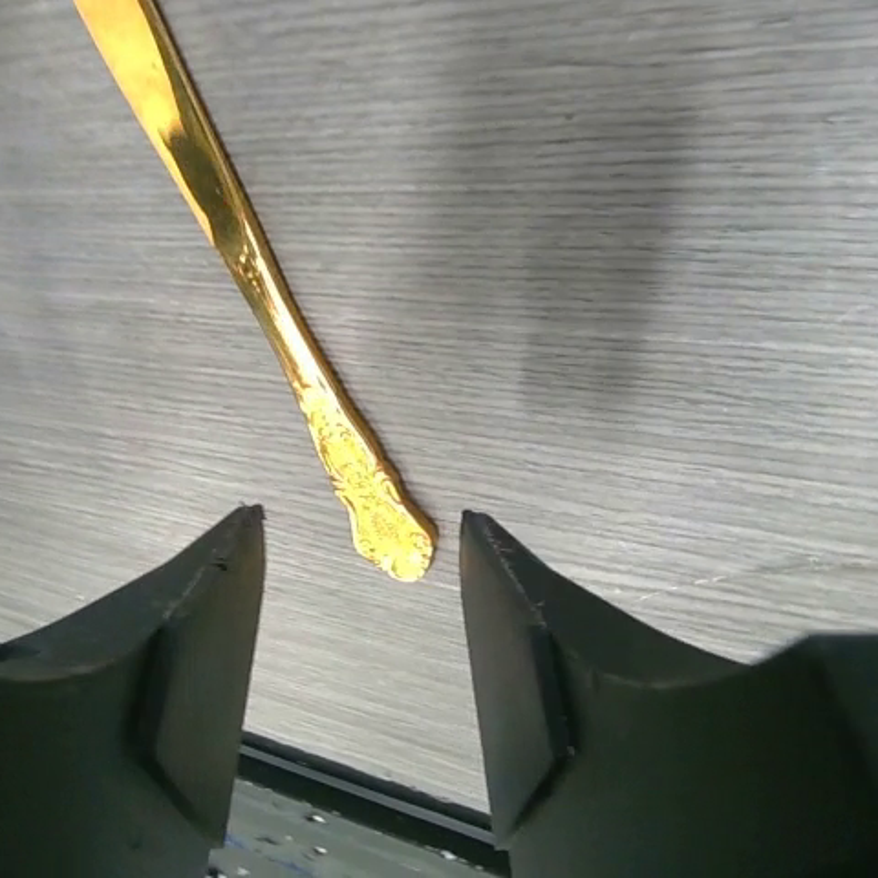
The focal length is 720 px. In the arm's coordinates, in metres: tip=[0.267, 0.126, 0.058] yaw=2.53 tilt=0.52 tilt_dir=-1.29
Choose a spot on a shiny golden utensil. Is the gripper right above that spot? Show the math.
Shiny golden utensil: pixel (136, 44)
Spot straight below the gripper: (434, 421)
Offset right in the image ~ -0.075 m
Offset up in the image ~ 0.084 m
Image right, in the arm's axes = (cos(yaw), sin(yaw)) = (cos(2.53), sin(2.53)) = (-0.819, 0.574)
Image up, in the arm's axes = (-sin(yaw), cos(yaw)) = (-0.574, -0.819)
Move = offset right * image right + offset up * image up = -0.075 * (-0.819, 0.574) + 0.084 * (-0.574, -0.819) = (0.013, -0.112) m
Goal = tip + move = (0.267, 0.126) + (0.013, -0.112) = (0.280, 0.014) m
Distance to move = sqrt(0.013**2 + (-0.112)**2) = 0.113 m
Lined up (within 0.02 m)? 0.113 >= 0.02, so no
